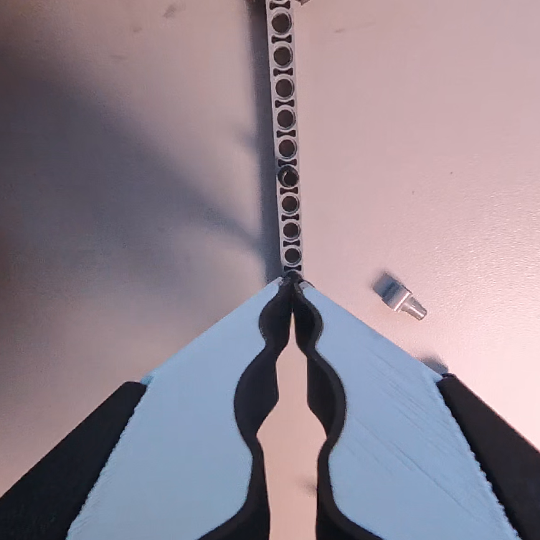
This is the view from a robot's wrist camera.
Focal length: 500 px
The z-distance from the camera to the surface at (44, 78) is 15.9 cm.
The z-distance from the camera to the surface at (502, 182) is 16.3 cm.
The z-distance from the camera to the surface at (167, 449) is 7.9 cm.
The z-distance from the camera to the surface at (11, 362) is 18.1 cm.
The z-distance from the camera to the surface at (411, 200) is 16.5 cm.
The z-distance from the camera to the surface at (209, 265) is 17.1 cm.
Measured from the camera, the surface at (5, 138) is 16.3 cm away.
